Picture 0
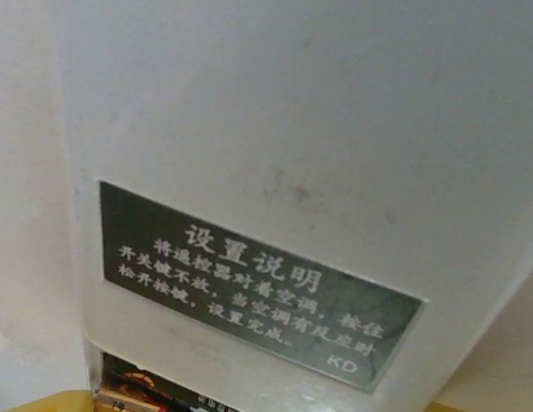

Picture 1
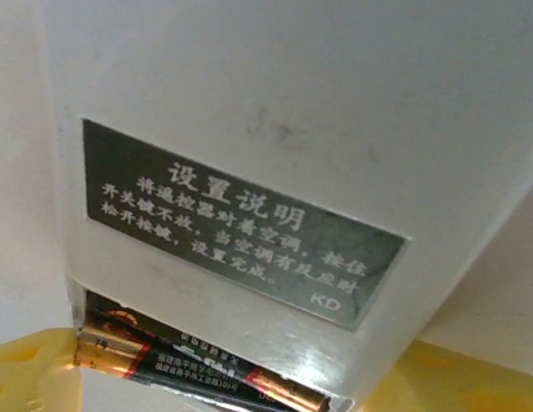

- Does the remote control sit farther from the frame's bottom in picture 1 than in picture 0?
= yes
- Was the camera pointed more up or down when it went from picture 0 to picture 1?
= down
